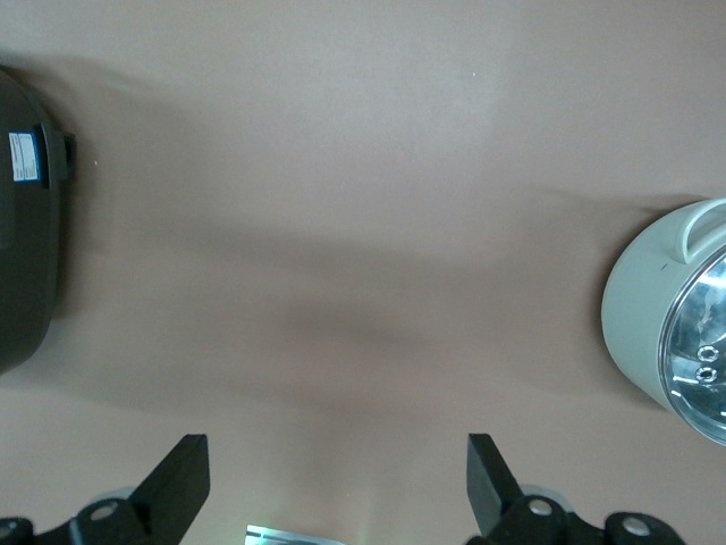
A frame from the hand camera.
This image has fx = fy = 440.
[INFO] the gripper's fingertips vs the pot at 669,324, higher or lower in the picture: lower
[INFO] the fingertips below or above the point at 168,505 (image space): above
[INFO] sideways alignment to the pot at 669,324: 11.7 inches to the right
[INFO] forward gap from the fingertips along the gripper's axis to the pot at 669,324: 9.8 inches
